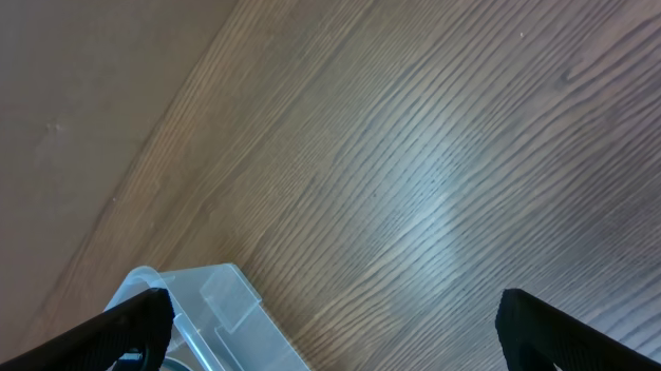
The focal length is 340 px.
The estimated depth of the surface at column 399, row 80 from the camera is 0.37 m.
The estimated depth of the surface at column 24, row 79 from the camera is 0.37 m.
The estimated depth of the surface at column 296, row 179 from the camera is 0.42 m.
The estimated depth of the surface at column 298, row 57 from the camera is 0.42 m.
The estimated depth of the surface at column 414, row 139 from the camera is 0.36 m.
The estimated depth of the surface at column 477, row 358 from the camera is 0.34 m.
